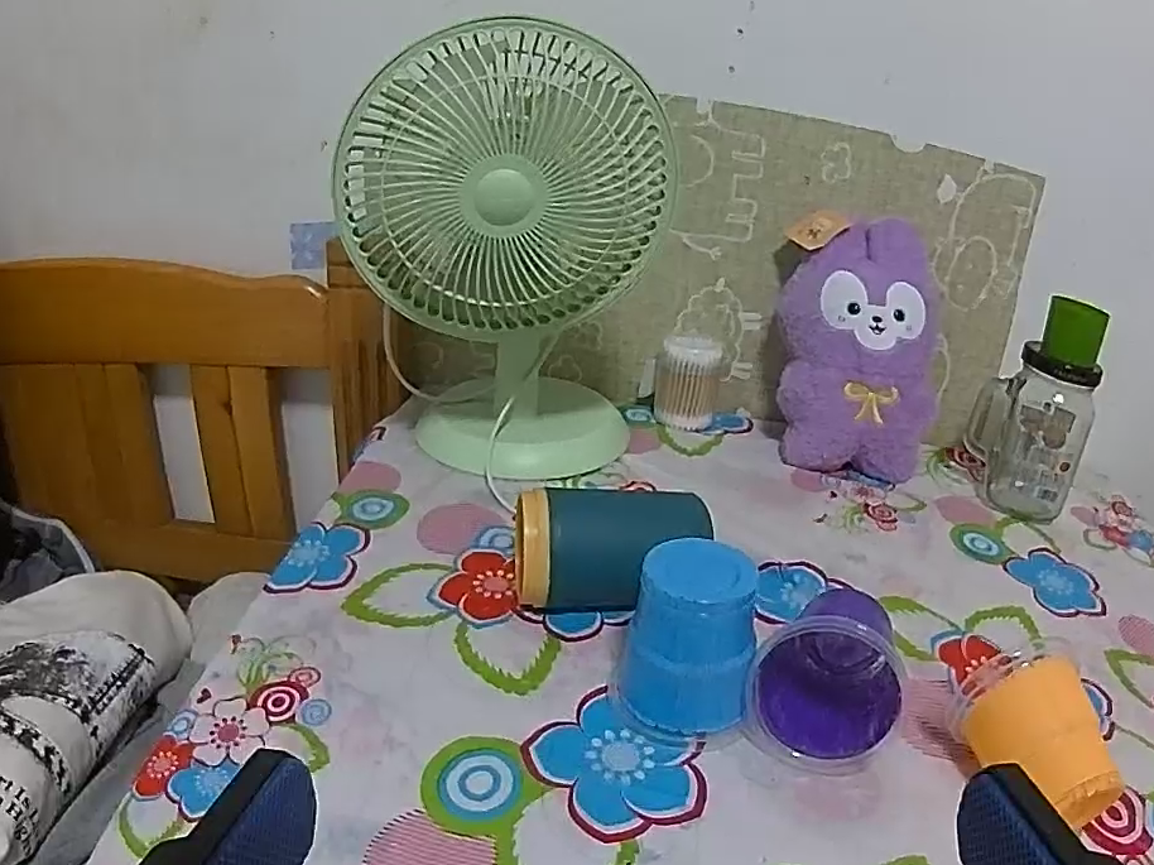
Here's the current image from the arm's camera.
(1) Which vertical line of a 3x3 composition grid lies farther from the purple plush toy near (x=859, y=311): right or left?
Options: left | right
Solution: left
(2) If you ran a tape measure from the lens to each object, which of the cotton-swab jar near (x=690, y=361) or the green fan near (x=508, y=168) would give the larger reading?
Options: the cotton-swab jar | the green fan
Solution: the cotton-swab jar
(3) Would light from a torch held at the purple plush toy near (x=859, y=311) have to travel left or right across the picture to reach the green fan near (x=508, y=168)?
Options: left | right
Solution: left
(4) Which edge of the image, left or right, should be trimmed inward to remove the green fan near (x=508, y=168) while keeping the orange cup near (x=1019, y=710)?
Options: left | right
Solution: left
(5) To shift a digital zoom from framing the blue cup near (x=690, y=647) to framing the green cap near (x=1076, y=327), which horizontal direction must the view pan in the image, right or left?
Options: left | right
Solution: right
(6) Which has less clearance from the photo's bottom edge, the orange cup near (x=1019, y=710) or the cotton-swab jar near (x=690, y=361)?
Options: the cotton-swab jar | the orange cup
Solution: the orange cup
